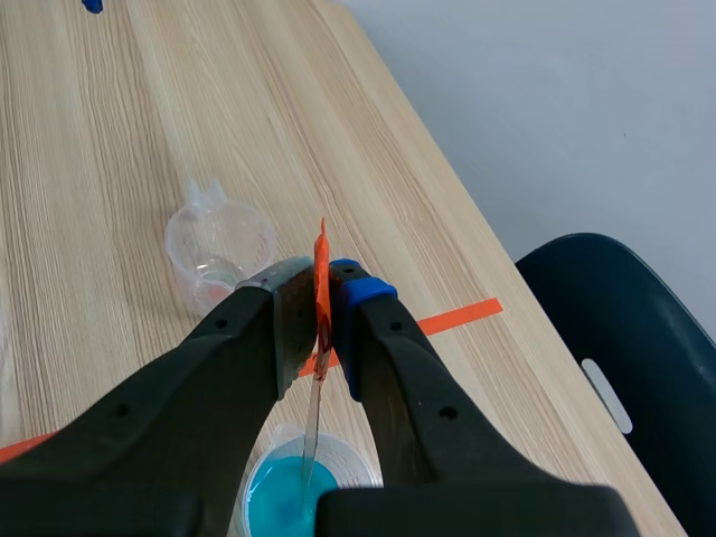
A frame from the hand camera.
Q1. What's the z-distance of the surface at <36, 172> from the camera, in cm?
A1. 44.9

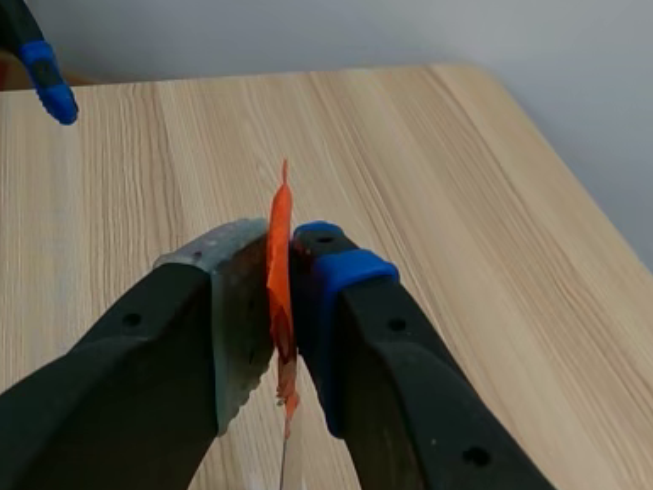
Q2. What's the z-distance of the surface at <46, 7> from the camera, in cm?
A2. 92.3

